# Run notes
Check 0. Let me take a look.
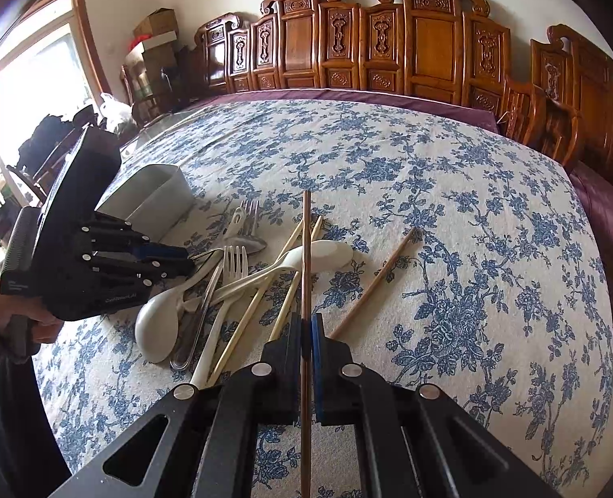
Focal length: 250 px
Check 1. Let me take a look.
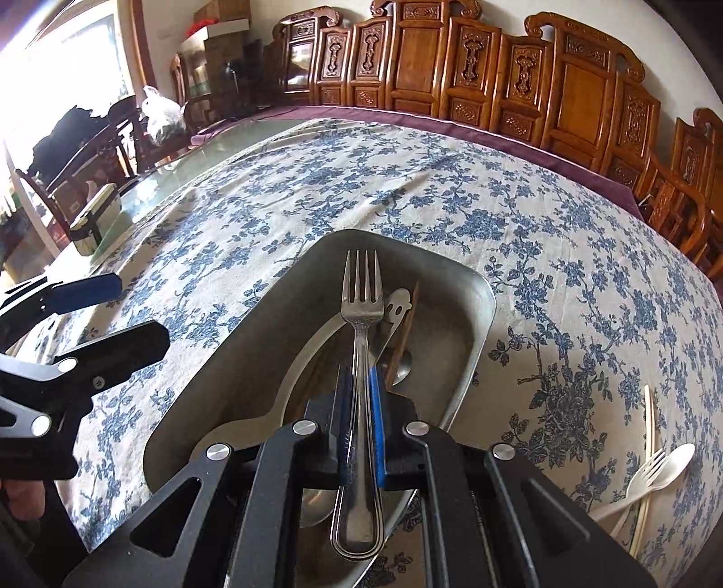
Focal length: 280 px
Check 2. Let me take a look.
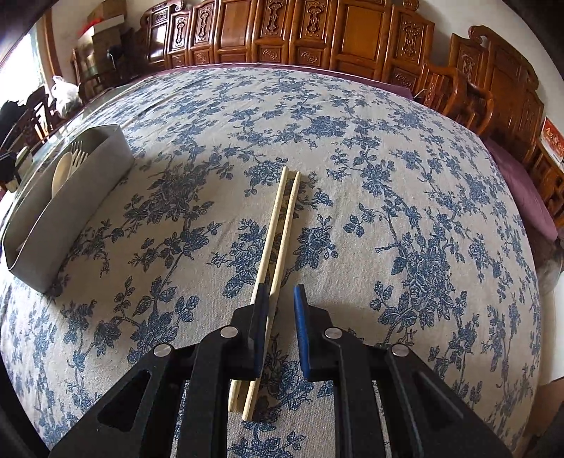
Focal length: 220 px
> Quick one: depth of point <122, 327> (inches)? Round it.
4
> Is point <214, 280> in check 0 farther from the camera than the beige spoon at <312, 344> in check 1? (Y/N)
Y
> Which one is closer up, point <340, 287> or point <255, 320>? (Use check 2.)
point <255, 320>
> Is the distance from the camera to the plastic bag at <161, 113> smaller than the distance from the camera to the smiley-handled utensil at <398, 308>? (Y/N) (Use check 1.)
N
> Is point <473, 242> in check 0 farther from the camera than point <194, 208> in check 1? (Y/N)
N
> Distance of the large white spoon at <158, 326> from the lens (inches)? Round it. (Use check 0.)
7
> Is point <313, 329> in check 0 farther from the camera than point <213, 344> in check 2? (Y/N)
Y
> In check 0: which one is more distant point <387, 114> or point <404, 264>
point <387, 114>
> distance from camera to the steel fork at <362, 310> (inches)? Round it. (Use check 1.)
6
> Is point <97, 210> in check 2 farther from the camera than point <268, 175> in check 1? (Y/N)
N
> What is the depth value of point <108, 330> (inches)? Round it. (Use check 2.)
4
